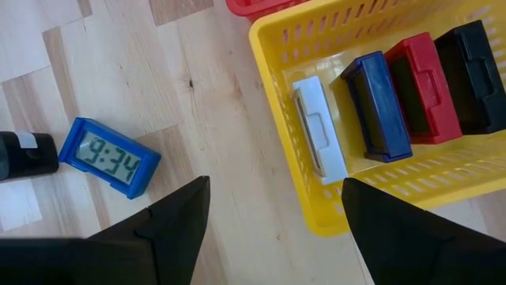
Q1. How far should you strafe to line up with the blue clock?
[a] 11 cm to the left
[b] 11 cm to the right
A1. a

Q2. what's the forward distance to the blue clock from the fingertips along the approach axis
[a] 7 cm
[b] 1 cm
[c] 2 cm
[d] 3 cm
A2. a

Q3. pointing line of jaws within 2.3 cm of the yellow tray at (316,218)
[a] Yes
[b] No
A3. b

Q4. Would the yellow tray remain out ahead of the end effector after it moves 3.4 cm forward?
[a] No
[b] Yes
A4. a

